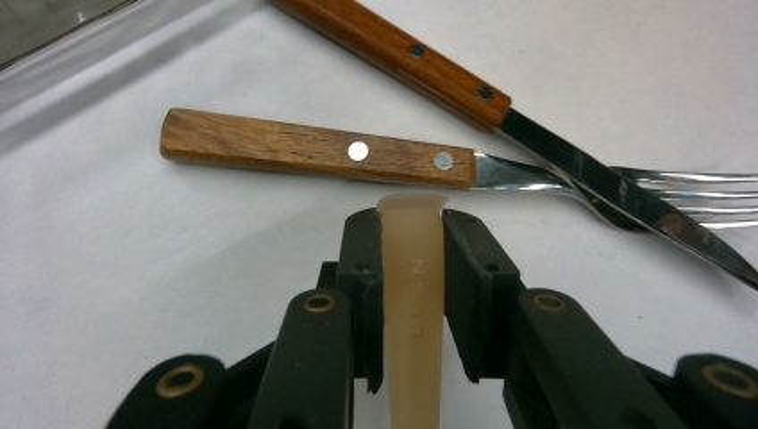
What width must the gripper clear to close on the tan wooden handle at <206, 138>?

Width-wise, the tan wooden handle at <206, 138> comes in at 1.4 centimeters.

